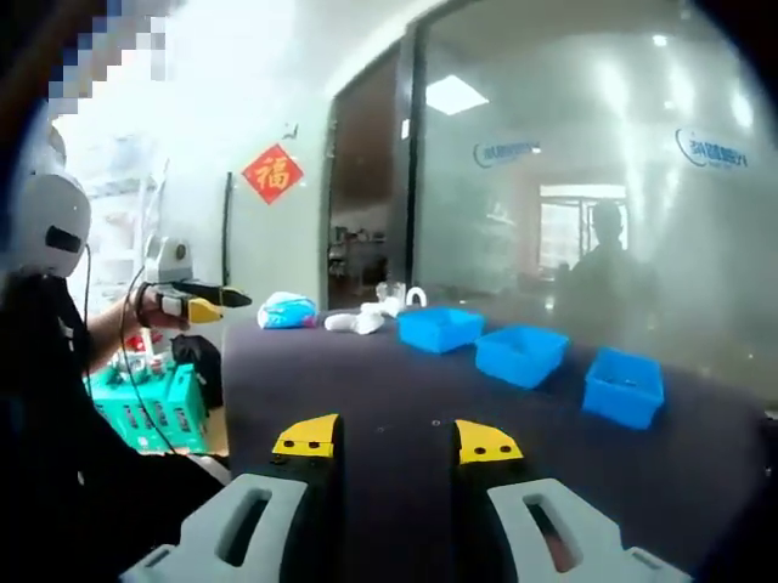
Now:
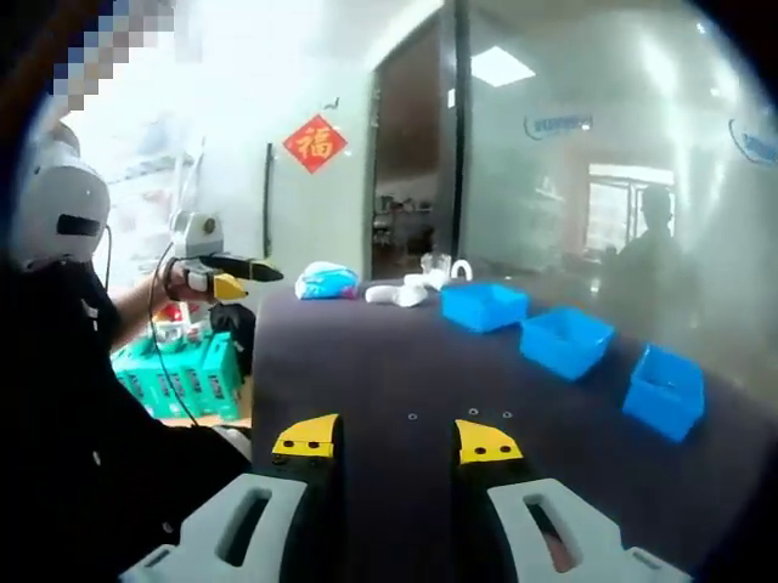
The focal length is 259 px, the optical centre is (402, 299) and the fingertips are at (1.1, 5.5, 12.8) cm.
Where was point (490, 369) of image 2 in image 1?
[449, 386]
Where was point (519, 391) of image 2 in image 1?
[479, 403]
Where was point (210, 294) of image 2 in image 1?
[184, 319]
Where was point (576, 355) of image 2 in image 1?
[533, 366]
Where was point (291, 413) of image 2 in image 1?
[265, 433]
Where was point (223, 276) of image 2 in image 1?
[197, 300]
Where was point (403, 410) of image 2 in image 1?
[372, 425]
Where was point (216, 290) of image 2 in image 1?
[191, 314]
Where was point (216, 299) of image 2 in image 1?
[188, 325]
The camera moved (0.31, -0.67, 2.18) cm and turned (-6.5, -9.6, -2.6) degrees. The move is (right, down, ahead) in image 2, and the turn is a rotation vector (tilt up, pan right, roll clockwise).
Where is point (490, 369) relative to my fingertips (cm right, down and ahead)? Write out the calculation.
In image 1: (449, 386)
Lens distortion: small
With the camera's turn undone = (449, 386) rotated by (6.5, 9.6, 2.6) degrees = (490, 360)
Shift in y = 360 - 369 = -9 px, too small to triangulate
Estimated depth ≈ 32.7 cm
Right of the camera ≈ 11.9 cm
Down from the camera ≈ 9.5 cm
Offset = (right, down, depth) - fingertips = (11.9, 9.5, 32.7) - (1.1, 5.5, 12.8) = (10.8, 4.0, 19.9) cm
Between the fingers? no
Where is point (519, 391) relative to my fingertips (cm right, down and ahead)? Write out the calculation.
In image 1: (479, 403)
Lens distortion: too large to triangulate
Estimated depth ≈ 27.8 cm
Right of the camera ≈ 14.2 cm
Down from the camera ≈ 11.2 cm
Offset = (right, down, depth) - fingertips = (14.2, 11.2, 27.8) - (1.1, 5.5, 12.8) = (13.1, 5.7, 15.0) cm
Between the fingers? no
